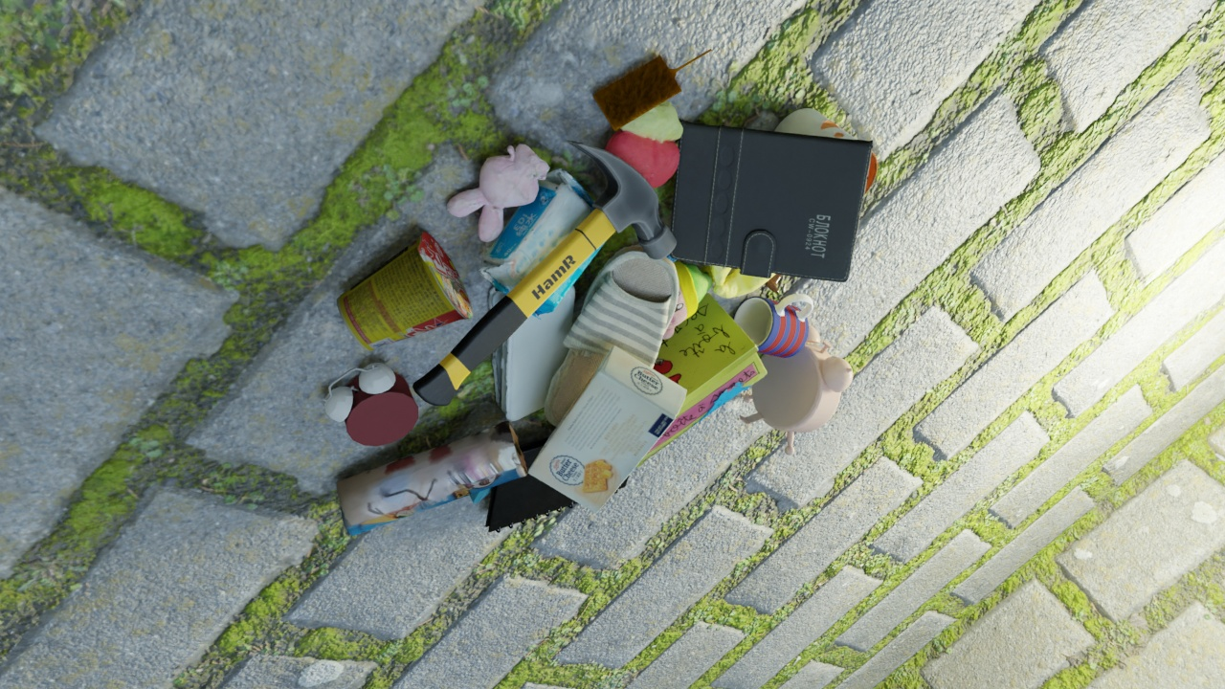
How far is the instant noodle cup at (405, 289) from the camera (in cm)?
91.2
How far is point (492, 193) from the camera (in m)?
0.876
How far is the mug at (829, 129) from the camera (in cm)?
102.7
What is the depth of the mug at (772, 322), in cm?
120.3
